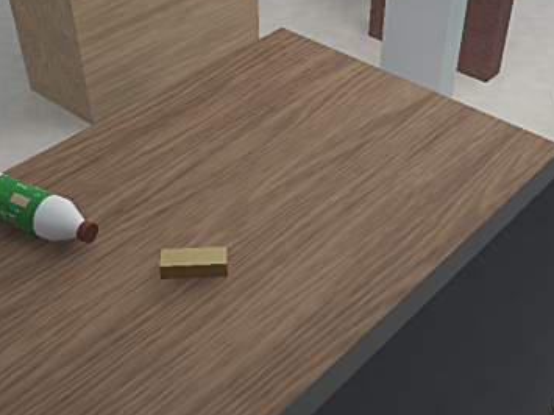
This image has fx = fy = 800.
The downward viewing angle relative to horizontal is 40 degrees.
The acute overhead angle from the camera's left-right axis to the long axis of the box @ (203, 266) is 3 degrees.
